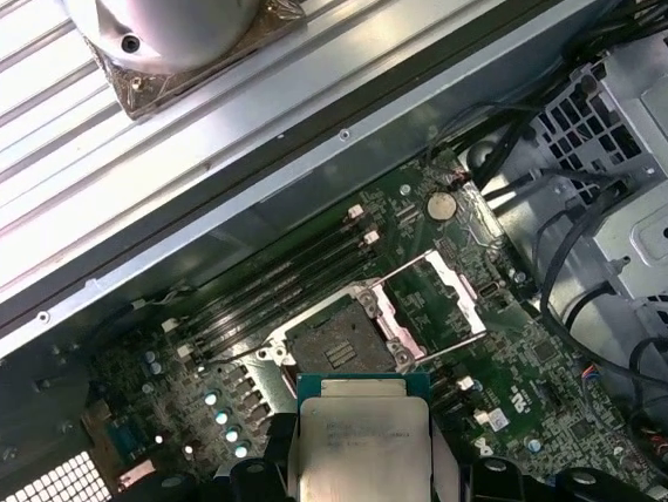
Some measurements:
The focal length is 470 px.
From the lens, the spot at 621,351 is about 0.330 m away.
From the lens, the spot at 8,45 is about 0.374 m away.
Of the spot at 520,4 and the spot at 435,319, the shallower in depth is the spot at 520,4.
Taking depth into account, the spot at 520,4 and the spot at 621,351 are 0.261 m apart.
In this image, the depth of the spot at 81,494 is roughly 0.263 m.
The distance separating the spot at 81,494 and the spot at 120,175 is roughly 0.222 m.
